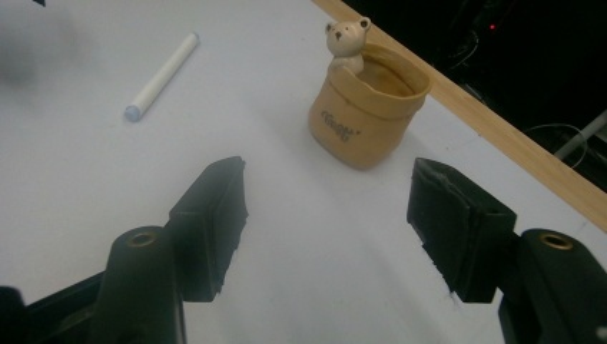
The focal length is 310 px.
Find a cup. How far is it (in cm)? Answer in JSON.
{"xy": [368, 116], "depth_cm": 22.9}
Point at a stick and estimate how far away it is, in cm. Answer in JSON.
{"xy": [162, 79], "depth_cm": 28.7}
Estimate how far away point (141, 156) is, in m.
0.234
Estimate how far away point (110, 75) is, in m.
0.288
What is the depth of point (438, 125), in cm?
33.0
